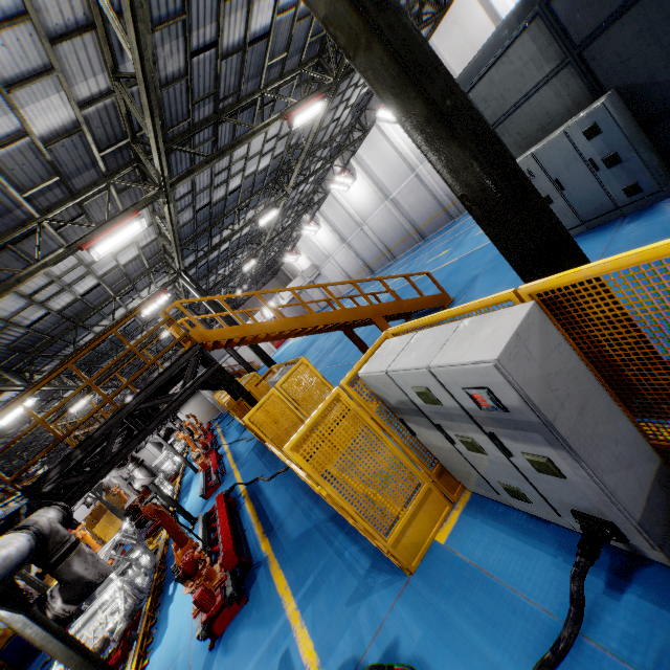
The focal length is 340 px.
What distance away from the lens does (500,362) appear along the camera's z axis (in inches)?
85.6

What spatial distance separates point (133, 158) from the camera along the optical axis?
30.2 feet

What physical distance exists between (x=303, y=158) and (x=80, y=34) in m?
11.4

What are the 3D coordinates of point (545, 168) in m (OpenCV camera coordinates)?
(4.58, -3.63, 7.28)

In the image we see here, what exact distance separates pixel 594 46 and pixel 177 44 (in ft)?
27.4

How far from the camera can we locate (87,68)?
6.35m

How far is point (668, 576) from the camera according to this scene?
8.16ft

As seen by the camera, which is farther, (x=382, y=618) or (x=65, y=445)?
(x=65, y=445)

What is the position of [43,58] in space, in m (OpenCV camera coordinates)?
(-4.93, -4.68, 5.66)

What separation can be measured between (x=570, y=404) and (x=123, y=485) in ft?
125

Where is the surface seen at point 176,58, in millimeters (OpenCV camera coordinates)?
(-3625, -6328, 7656)

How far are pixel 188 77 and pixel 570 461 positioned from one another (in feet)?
35.3

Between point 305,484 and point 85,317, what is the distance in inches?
507

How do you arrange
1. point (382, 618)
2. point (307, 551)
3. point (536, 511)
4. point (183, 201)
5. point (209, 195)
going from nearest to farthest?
point (536, 511), point (382, 618), point (307, 551), point (183, 201), point (209, 195)

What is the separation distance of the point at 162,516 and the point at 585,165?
1105 centimetres

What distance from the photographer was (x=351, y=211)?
92.4 feet

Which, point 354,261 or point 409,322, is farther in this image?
point 354,261

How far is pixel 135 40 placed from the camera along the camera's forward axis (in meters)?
5.28

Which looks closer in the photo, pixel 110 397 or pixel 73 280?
pixel 110 397

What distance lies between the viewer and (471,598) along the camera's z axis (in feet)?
11.0

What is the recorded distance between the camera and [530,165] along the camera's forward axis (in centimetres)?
745

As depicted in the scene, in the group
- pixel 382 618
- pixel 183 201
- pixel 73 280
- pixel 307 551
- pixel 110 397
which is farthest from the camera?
pixel 183 201

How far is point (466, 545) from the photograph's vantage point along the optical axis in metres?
3.84
